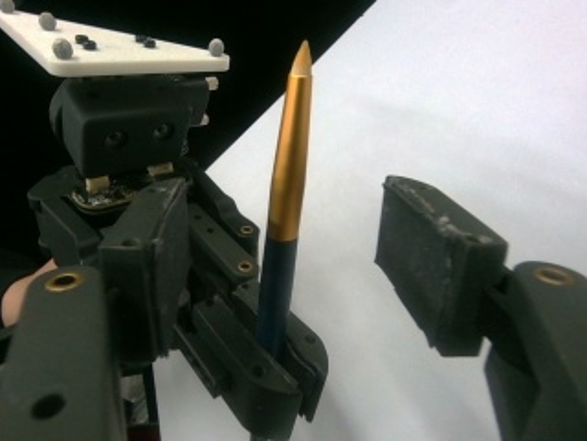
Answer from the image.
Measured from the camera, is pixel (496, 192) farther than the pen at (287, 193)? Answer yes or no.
yes
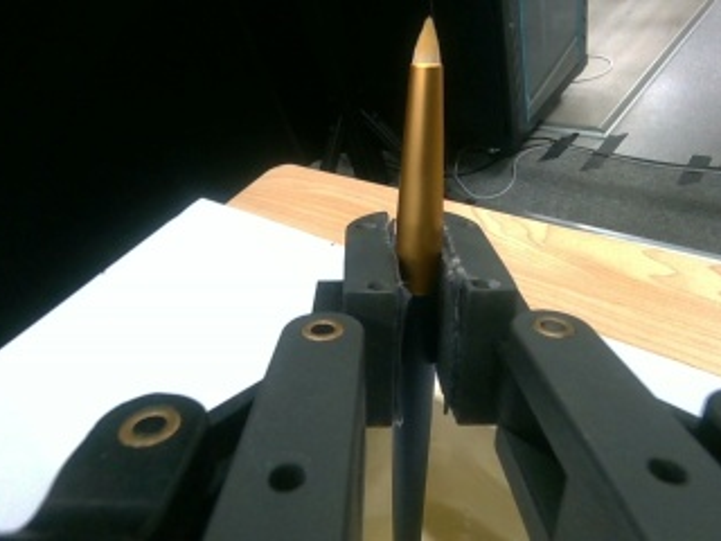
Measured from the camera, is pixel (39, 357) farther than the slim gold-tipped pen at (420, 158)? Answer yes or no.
yes
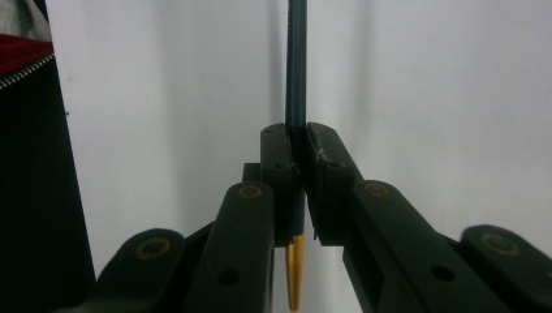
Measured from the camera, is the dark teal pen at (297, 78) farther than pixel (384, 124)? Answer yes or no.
no
